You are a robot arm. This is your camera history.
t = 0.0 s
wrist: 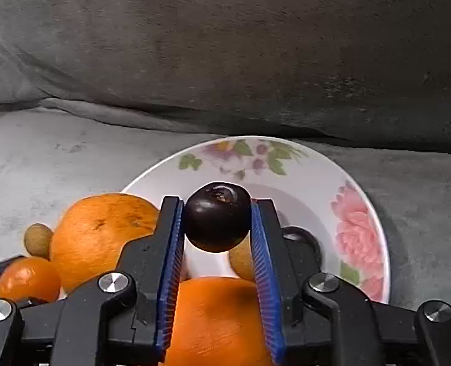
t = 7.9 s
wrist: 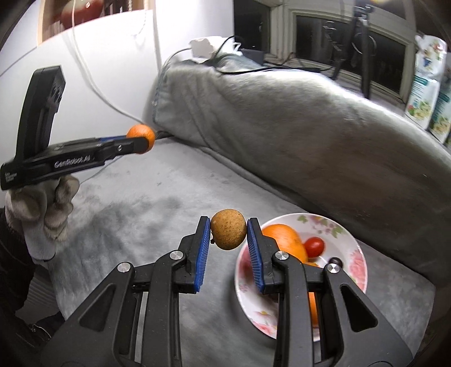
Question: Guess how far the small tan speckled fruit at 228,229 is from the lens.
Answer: roughly 4.5 inches

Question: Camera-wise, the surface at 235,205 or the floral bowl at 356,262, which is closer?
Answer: the floral bowl at 356,262

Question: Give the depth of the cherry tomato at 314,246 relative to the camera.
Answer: roughly 7.6 inches

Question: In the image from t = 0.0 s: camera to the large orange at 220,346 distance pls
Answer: roughly 5.1 inches

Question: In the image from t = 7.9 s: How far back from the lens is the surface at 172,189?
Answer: roughly 12.7 inches

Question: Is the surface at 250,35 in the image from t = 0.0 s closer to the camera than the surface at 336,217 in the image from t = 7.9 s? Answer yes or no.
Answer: yes

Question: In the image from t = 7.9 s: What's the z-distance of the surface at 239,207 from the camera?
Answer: roughly 11.2 inches

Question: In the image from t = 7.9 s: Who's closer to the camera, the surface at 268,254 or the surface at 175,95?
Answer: the surface at 268,254

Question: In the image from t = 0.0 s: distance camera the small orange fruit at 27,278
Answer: roughly 4.9 inches

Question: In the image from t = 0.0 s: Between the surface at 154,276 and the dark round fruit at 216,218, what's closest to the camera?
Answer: the surface at 154,276

